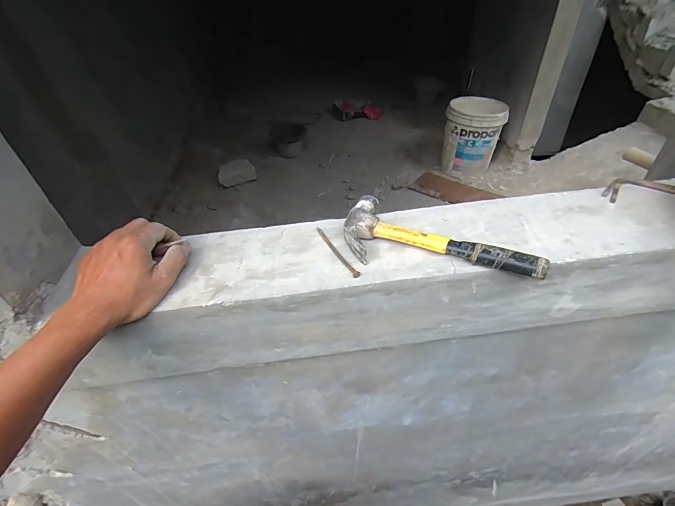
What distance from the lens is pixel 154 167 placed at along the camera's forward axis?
149.2 cm

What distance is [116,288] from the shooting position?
346mm

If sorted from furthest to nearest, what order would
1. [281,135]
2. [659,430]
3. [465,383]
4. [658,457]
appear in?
[281,135], [658,457], [659,430], [465,383]

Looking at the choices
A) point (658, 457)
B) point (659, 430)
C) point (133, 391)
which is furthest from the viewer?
point (658, 457)

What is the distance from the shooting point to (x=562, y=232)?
41.0 cm

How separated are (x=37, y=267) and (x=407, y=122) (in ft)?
7.881

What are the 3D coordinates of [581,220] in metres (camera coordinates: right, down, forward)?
(0.290, -0.039, 0.422)

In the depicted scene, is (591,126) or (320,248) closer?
(320,248)

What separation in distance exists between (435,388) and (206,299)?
0.390 metres

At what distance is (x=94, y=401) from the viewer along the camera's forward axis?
1.597 feet

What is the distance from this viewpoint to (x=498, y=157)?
6.614 ft

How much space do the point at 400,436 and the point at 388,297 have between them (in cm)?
42.6

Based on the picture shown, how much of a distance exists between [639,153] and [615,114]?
2.915 ft

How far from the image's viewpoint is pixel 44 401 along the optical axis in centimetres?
30.0

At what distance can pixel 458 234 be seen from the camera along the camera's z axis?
0.419 meters

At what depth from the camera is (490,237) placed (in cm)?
41.2

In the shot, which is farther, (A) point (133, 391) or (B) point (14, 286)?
(A) point (133, 391)

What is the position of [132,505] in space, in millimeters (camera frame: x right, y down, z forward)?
(-442, 546, 769)

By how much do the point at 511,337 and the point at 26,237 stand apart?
57.7cm

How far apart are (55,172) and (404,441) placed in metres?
1.270

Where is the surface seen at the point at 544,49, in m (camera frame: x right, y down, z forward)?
(0.933, -0.915, 1.599)

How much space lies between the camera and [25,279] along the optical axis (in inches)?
14.07

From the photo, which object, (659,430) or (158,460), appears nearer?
(158,460)
